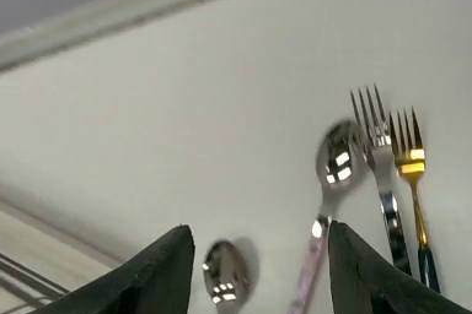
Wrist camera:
The fork at pixel <380, 157> left of the gripper? Write 1 for yes and 0 for no.
0
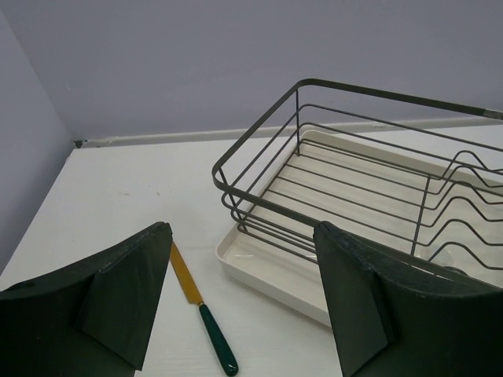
The knife at pixel <224, 353> left of the gripper? Write 1 for yes and 0 for no.
1
